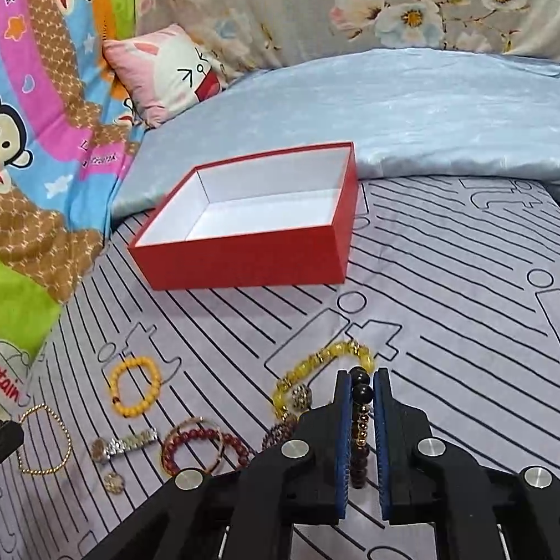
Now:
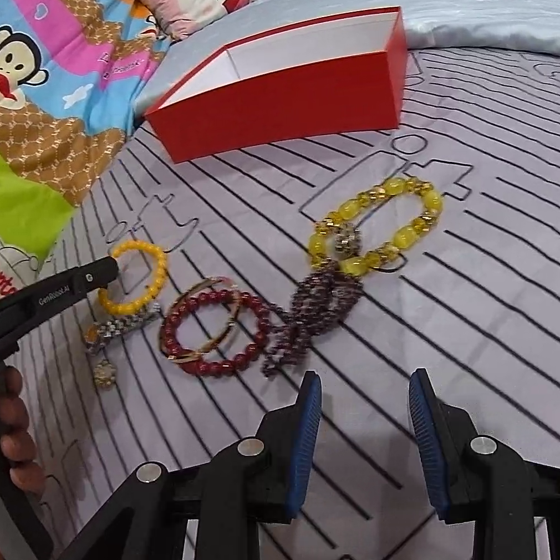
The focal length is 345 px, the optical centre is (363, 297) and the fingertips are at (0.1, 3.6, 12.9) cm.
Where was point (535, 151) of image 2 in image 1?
[457, 305]
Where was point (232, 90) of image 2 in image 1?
[202, 244]
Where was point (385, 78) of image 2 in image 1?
[330, 246]
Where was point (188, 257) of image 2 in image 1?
[176, 393]
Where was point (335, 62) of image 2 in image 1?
[288, 232]
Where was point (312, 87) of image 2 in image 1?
[270, 250]
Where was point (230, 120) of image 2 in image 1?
[201, 266]
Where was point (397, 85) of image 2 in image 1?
[343, 240]
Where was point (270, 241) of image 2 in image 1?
[243, 390]
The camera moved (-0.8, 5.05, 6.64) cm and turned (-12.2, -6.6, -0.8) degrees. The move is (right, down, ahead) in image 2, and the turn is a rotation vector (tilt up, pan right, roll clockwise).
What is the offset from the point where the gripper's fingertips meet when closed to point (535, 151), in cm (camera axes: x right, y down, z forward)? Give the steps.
Same point in image 1: (457, 305)
Lens distortion: too large to triangulate
Estimated depth: about 20.3 cm
Right of the camera: about 12.0 cm
Down from the camera: about -10.2 cm
Offset = (right, down, depth) - fingertips = (12.0, -10.2, 20.3) - (0.1, 3.6, 12.9) = (11.9, -13.8, 7.4) cm
Between the fingers? no
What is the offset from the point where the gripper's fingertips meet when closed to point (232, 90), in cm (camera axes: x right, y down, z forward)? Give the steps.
Same point in image 1: (202, 244)
Lens distortion: too large to triangulate
Estimated depth: about 21.9 cm
Right of the camera: about -10.3 cm
Down from the camera: about -16.2 cm
Offset = (right, down, depth) - fingertips = (-10.3, -16.2, 21.9) - (0.1, 3.6, 12.9) = (-10.4, -19.8, 9.0) cm
Between the fingers? no
